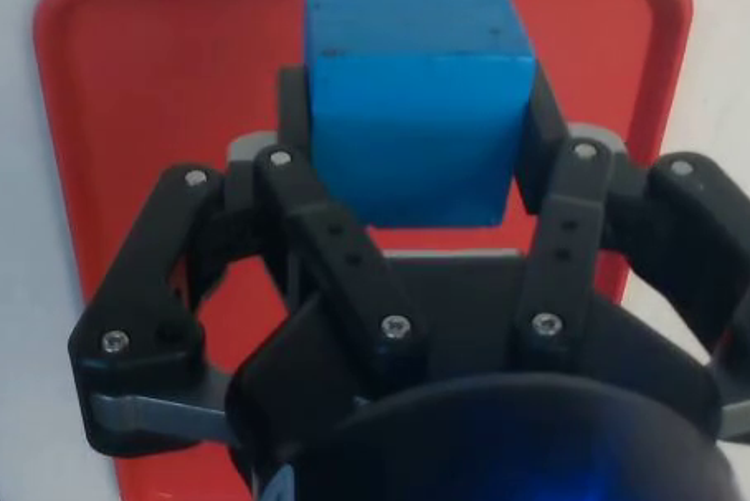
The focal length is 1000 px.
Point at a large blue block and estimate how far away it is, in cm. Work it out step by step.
Pixel: (413, 88)
Opposite edges: (309, 98), (529, 98)
Apparent size = 529 − 309 = 220 px
True size ≈ 4.3 cm
Depth = focal length × true size ÷ apparent size = 1000 × 4.3 ÷ 220 = 19.5 cm
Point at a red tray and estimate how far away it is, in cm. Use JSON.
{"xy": [91, 156], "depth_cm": 44.8}
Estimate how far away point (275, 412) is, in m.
0.133
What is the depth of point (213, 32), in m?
0.411
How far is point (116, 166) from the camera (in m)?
0.453
